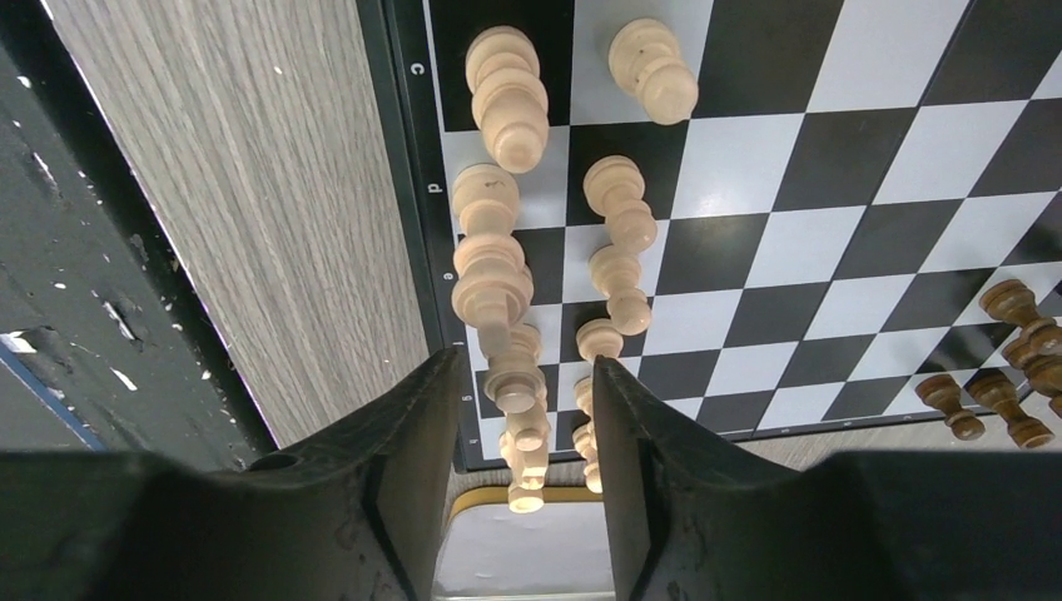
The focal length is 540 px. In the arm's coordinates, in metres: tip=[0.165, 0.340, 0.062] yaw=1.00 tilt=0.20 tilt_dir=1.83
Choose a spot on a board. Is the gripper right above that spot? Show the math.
Board: pixel (853, 180)
Going straight down, the gripper lands at: (510, 286)
Gap right in the picture ≈ 0.103 m
Gap up in the picture ≈ 0.033 m
Picture right, in the arm's axes = (cos(yaw), sin(yaw)) = (cos(1.00), sin(1.00)) = (0.540, 0.841)
Picture up, in the arm's axes = (-sin(yaw), cos(yaw)) = (-0.841, 0.540)
Move = gap right · picture right + gap up · picture up = 0.103 · (0.540, 0.841) + 0.033 · (-0.841, 0.540) = (0.028, 0.104) m
Goal = tip + move = (0.165, 0.340) + (0.028, 0.104) = (0.193, 0.444) m
Distance to move = √(0.028² + 0.104²) = 0.108 m
Lined up (within 0.02 m)? 0.108 ≥ 0.02, so no
